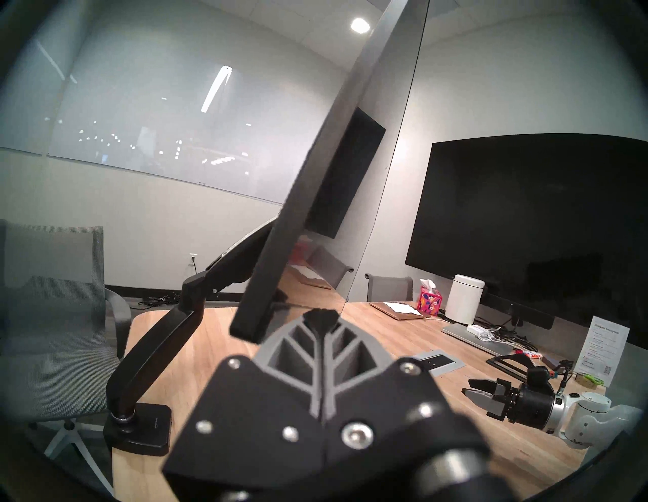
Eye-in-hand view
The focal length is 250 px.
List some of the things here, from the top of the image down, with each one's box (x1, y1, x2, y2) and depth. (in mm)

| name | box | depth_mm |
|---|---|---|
| whiteboard | [48, 0, 344, 203] | 2103 |
| black monitor arm | [104, 219, 275, 456] | 301 |
| gray mesh chair | [365, 274, 413, 302] | 1540 |
| white cylindrical container | [445, 275, 485, 325] | 1303 |
| pink tissue box | [417, 286, 442, 316] | 1405 |
| brown clipboard | [370, 302, 428, 320] | 1333 |
| white paper sign | [383, 302, 422, 316] | 1339 |
| silver laptop | [441, 323, 513, 356] | 1158 |

